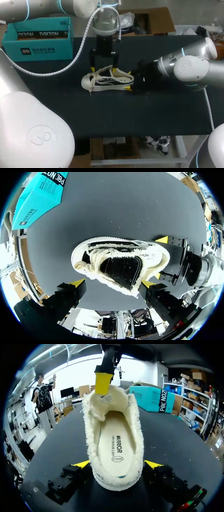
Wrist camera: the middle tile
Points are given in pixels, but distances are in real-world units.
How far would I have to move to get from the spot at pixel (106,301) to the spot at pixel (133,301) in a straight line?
11.3 cm
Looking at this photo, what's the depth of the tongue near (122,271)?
11.0 cm
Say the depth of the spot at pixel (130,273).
10.4 cm
